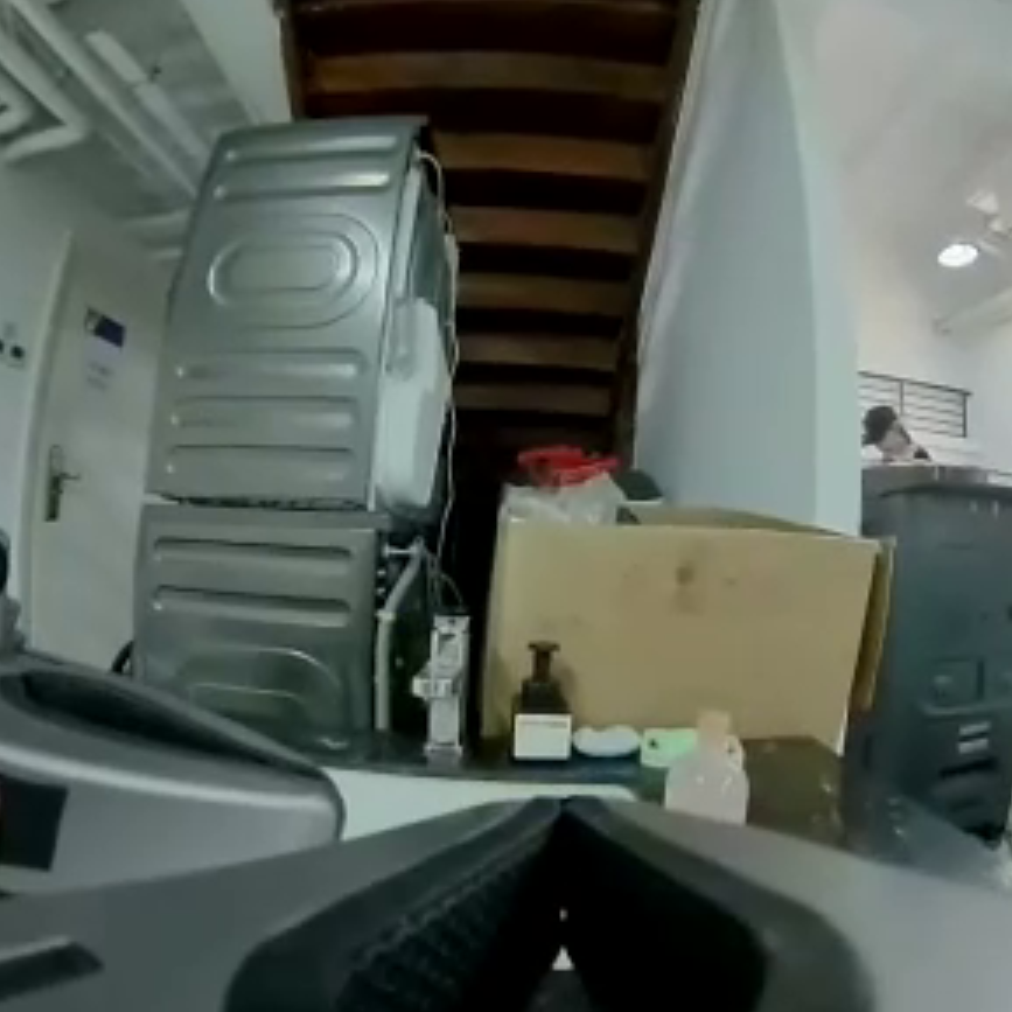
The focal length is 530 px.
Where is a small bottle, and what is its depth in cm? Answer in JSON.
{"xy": [541, 712], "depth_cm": 58.7}
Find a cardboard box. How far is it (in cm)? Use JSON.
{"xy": [674, 611], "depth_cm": 65.5}
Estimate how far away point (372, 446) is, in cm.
90.7
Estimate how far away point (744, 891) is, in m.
0.062
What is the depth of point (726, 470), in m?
1.371
